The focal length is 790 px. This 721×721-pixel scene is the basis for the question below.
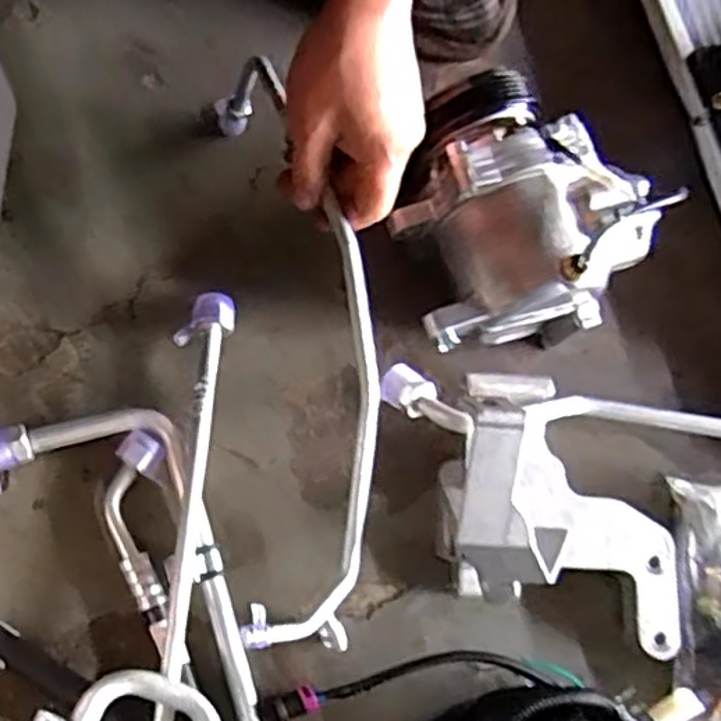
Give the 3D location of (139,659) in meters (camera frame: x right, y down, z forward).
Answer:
(-0.147, 0.199, 0.486)

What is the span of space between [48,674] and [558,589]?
353 millimetres

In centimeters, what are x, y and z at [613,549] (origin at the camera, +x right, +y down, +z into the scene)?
(16.2, 13.1, 55.7)

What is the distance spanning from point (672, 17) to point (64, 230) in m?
0.492

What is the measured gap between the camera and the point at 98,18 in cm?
66.2

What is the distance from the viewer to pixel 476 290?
0.562 meters

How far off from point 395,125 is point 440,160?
0.315ft

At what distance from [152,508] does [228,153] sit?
28.4 centimetres

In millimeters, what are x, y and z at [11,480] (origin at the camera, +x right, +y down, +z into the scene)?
(-240, 82, 503)

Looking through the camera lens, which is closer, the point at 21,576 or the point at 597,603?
the point at 21,576

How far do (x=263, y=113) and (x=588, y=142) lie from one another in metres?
0.228

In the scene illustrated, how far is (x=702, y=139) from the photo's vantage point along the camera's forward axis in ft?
2.267

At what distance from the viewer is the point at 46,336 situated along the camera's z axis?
55.0 centimetres

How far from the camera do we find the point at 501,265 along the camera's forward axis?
0.553 meters

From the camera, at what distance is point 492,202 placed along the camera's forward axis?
0.552m

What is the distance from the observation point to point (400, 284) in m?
0.628

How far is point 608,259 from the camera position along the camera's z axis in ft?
1.875

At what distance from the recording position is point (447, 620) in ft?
1.779

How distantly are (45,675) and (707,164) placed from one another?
60.5 centimetres
